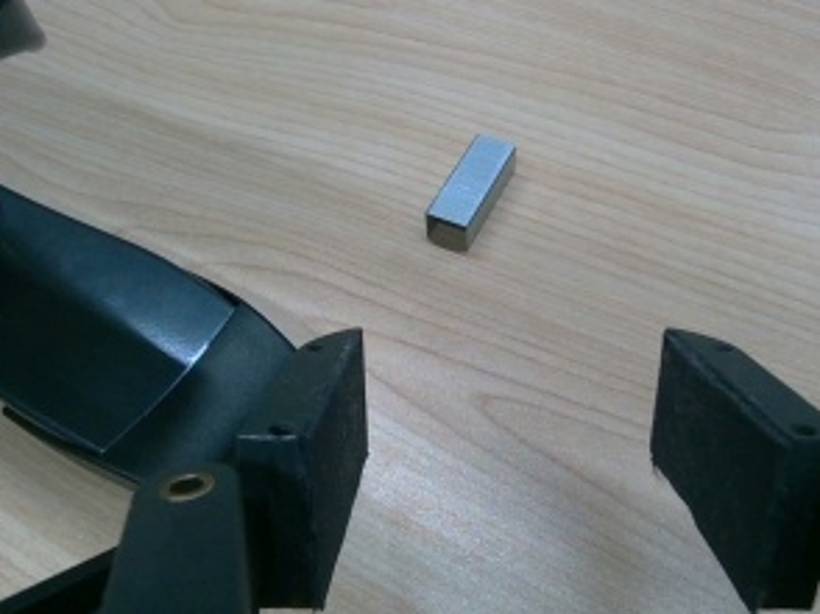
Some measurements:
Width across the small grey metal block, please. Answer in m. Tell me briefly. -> Maybe 0.014 m.
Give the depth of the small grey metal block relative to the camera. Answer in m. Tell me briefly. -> 0.165 m from the camera.
